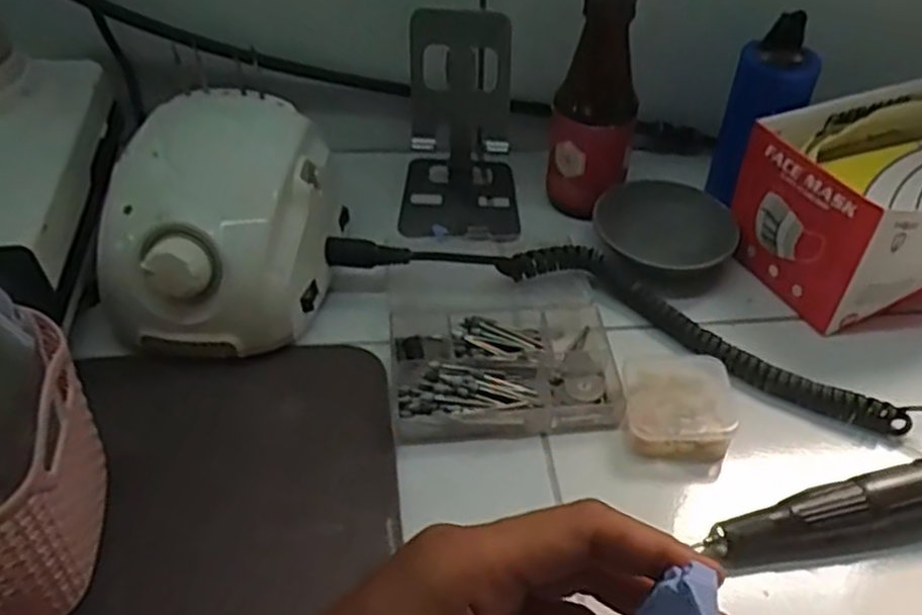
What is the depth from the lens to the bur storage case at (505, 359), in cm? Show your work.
Edges: (388, 367), (618, 368)
Real size parallel to the image plane ≈ 12.6 cm
Size in the image = √((618 − 388)² + (368 − 367)²) = 230 px
Focal length ≈ 810 px
Distance = focal length × real size ÷ size in the image = 810 × 12.6 ÷ 230 = 44.4 cm
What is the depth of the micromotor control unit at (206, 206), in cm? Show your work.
Edges: (220, 88), (220, 357)
Real size parallel to the image plane ≈ 14.5 cm
Size in the image = 357 − 88 = 269 px
Distance = focal length × real size ÷ size in the image = 810 × 14.5 ÷ 269 = 43.7 cm
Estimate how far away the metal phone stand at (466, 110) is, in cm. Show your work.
Edges: (467, 10), (458, 237)
Real size parallel to the image plane ≈ 14.1 cm
Size in the image = √((467 − 458)² + (237 − 10)²) = 227 px
Distance = focal length × real size ÷ size in the image = 810 × 14.1 ÷ 227 = 50.3 cm
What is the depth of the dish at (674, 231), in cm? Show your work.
Edges: (594, 231), (738, 231)
Real size parallel to the image plane ≈ 9.1 cm
Size in the image = 738 − 594 = 144 px
Distance = focal length × real size ÷ size in the image = 810 × 9.1 ÷ 144 = 51.2 cm
